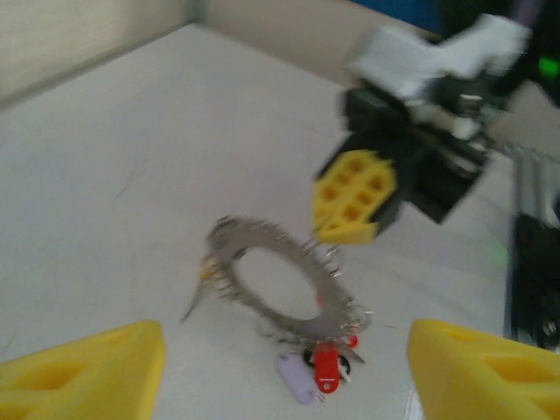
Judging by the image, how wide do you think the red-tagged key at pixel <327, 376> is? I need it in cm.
Approximately 2.1 centimeters.
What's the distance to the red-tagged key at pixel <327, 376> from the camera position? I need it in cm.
Approximately 31.3 centimeters.
